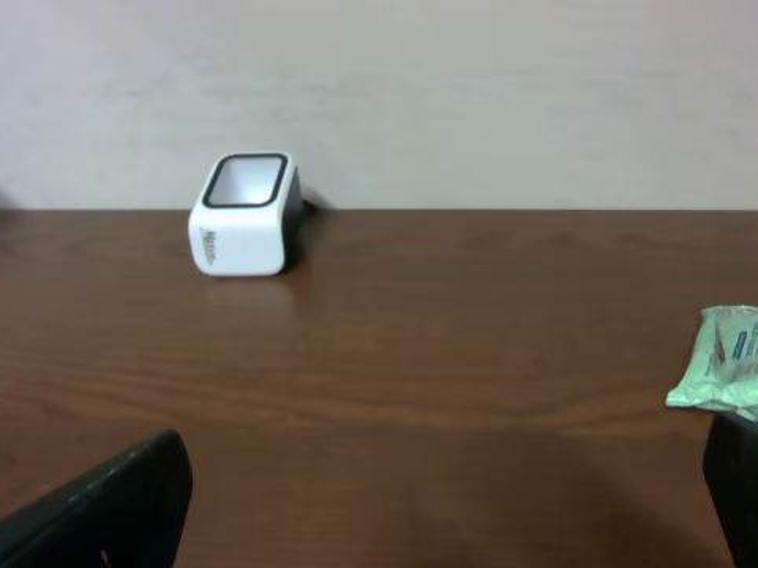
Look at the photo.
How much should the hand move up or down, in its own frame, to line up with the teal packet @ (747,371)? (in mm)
113 down
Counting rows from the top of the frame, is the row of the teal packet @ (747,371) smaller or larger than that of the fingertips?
smaller
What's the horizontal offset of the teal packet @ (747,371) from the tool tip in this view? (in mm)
195 to the right
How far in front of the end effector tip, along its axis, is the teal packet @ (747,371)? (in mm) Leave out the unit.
198
